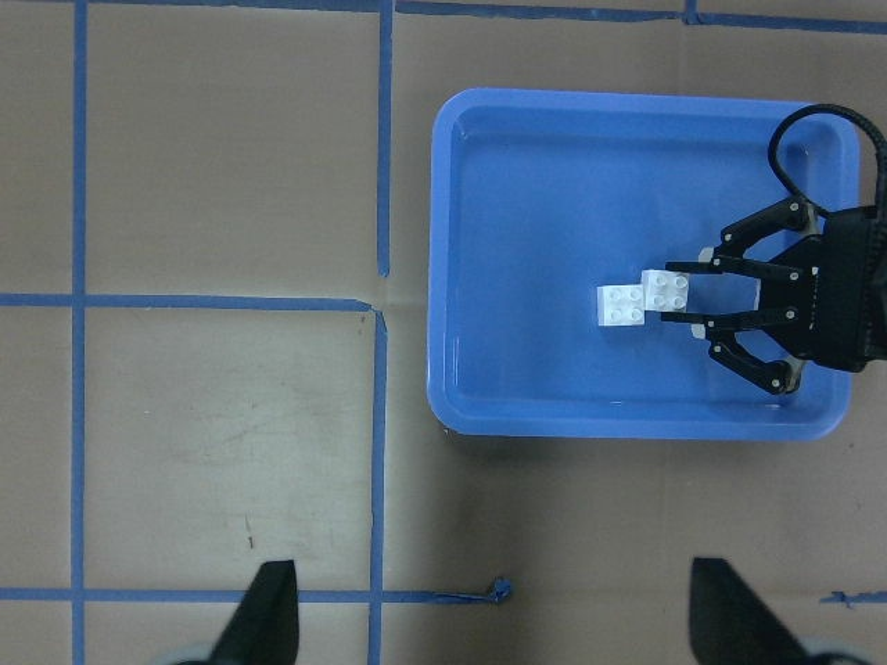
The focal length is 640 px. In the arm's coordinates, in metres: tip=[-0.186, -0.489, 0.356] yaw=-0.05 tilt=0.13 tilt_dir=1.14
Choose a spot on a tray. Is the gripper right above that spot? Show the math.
Tray: pixel (564, 193)
Going straight down, the gripper lands at: (446, 415)
Offset right in the picture ≈ 0.101 m
Offset up in the picture ≈ 0.175 m
Picture right, in the arm's axes = (cos(yaw), sin(yaw)) = (cos(-0.05), sin(-0.05)) = (0.999, -0.050)
Picture up, in the arm's axes = (-sin(yaw), cos(yaw)) = (0.050, 0.999)
Move = offset right × picture right + offset up × picture up = 0.101 × (0.999, -0.050) + 0.175 × (0.050, 0.999) = (0.110, 0.170) m
New position = tip + move = (-0.186, -0.489) + (0.110, 0.170) = (-0.076, -0.319) m
Distance to move = √(0.110² + 0.170²) = 0.202 m
Lined up (within 0.02 m)? 0.202 ≥ 0.02, so no
